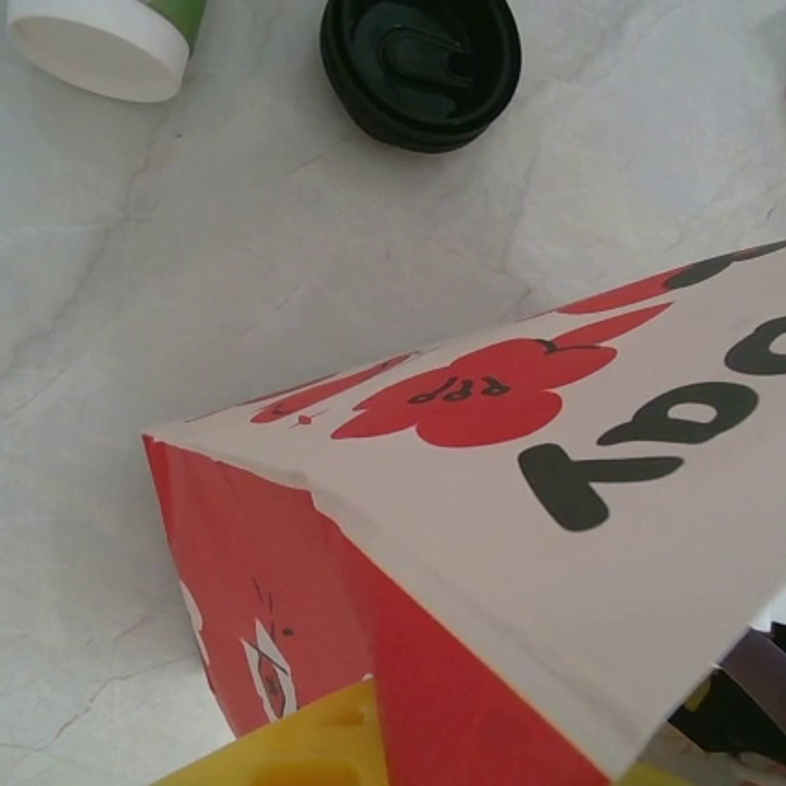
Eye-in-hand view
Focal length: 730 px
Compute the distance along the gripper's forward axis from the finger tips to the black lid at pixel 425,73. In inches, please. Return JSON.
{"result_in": 12.0}
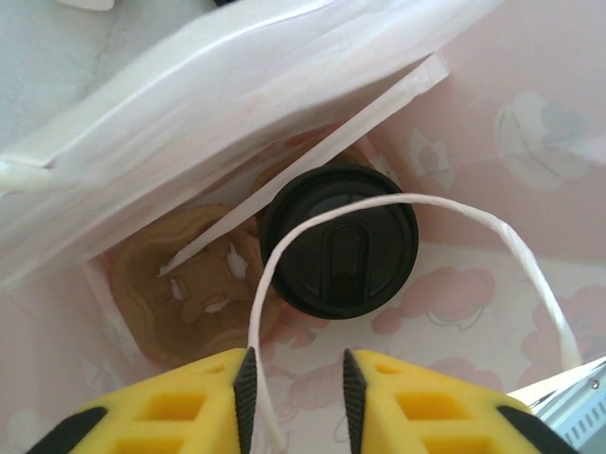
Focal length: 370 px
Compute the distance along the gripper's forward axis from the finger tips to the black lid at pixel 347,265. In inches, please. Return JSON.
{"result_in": 4.0}
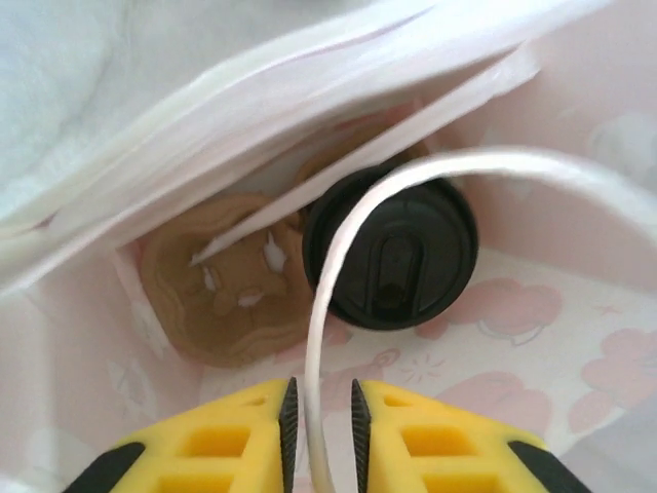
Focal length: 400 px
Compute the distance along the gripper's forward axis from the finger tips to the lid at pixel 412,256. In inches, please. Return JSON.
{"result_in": 4.2}
